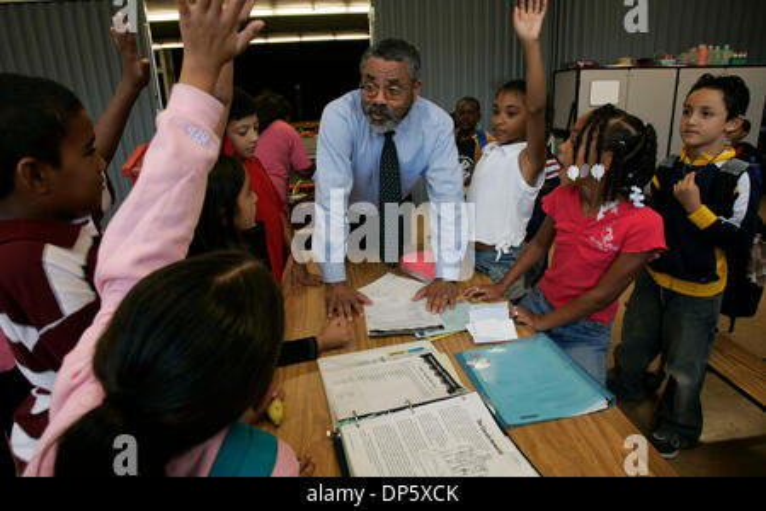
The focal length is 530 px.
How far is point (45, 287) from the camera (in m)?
0.769
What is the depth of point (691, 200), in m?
1.416
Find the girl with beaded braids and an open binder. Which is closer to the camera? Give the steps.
Girl with beaded braids: at (589, 235), depth ~ 127.7 cm
Open binder: at (412, 418), depth ~ 88.4 cm
Compare the depths: 88.4 < 127.7
Closer to the camera: open binder
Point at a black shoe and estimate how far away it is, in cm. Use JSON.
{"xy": [671, 443], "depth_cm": 161.2}
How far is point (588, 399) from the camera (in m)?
0.931
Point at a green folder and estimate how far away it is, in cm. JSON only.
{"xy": [533, 382], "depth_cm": 98.5}
